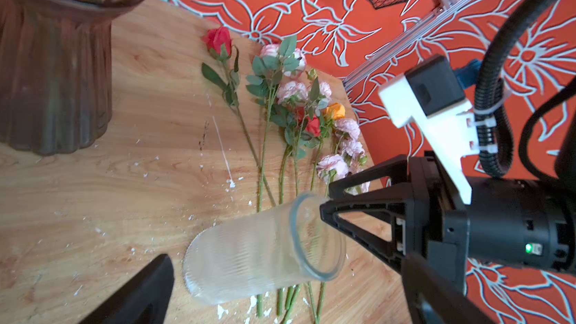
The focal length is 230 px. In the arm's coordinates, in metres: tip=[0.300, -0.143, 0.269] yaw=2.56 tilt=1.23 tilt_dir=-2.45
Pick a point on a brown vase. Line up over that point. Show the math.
Brown vase: pixel (43, 91)
Going straight down, the gripper lands at: (134, 303)
Gap right in the picture ≈ -0.135 m
Gap up in the picture ≈ 0.125 m
Picture right, in the arm's axes = (cos(yaw), sin(yaw)) = (cos(2.56), sin(2.56)) = (-0.836, 0.549)
Picture up, in the arm's axes = (-sin(yaw), cos(yaw)) = (-0.549, -0.836)
Move = gap right × picture right + gap up × picture up = -0.135 × (-0.836, 0.549) + 0.125 × (-0.549, -0.836) = (0.044, -0.179) m
Goal = tip + move = (0.300, -0.143) + (0.044, -0.179) = (0.344, -0.322) m
Length of the move = √(0.044² + (-0.179)²) = 0.184 m
Lined up to begin with (within 0.02 m)? 0.184 ≥ 0.02, so no
